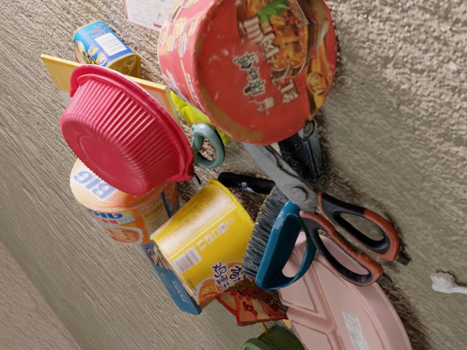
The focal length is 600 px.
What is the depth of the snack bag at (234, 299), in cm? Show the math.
Opposite edges: (165, 282), (285, 312)
Actual size parallel to the image plane ≈ 17.8 cm
Size in the image = √((285 − 165)² + (312 − 282)²) = 124 px
Distance = focal length × actual size ÷ size in the image = 600 × 17.8 ÷ 124 = 86.1 cm
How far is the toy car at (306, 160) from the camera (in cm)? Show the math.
Opposite edges: (304, 125), (326, 190)
Actual size parallel to the image plane ≈ 6.8 cm
Size in the image = √((326 − 304)² + (190 − 125)²) = 69 px
Distance = focal length × actual size ÷ size in the image = 600 × 6.8 ÷ 69 = 59.1 cm
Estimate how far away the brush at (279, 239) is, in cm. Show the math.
Opposite edges: (297, 206), (261, 288)
Actual size parallel to the image plane ≈ 9.8 cm
Size in the image = √((297 − 261)² + (288 − 206)²) = 90 px
Distance = focal length × actual size ÷ size in the image = 600 × 9.8 ÷ 90 = 65.3 cm
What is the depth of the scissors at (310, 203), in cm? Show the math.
Opposite edges: (244, 258), (406, 258)
Actual size parallel to the image plane ≈ 15.7 cm
Size in the image = 406 − 244 = 162 px
Distance = focal length × actual size ÷ size in the image = 600 × 15.7 ÷ 162 = 58.1 cm
